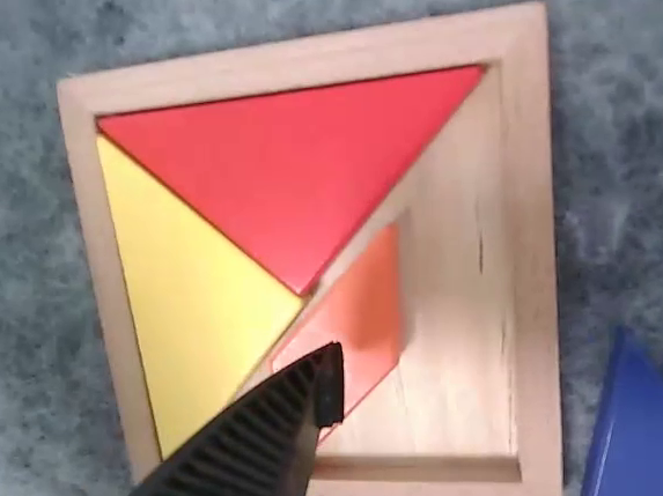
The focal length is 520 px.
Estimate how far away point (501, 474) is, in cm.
13.9
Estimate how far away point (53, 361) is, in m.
0.167
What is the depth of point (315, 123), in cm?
13.0
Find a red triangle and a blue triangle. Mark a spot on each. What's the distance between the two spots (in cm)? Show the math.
Red triangle: at (291, 162), depth ≈ 13.3 cm
Blue triangle: at (654, 464), depth ≈ 12.7 cm
Difference in the image plane ≈ 11.6 cm
Depth difference = 13.3 - 12.7 = 0.6 cm
Total distance = √(difference in the image plane² + depth difference²) = √(11.6² + 0.6²) = 11.6 cm
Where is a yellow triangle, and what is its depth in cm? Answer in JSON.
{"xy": [191, 313], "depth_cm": 14.8}
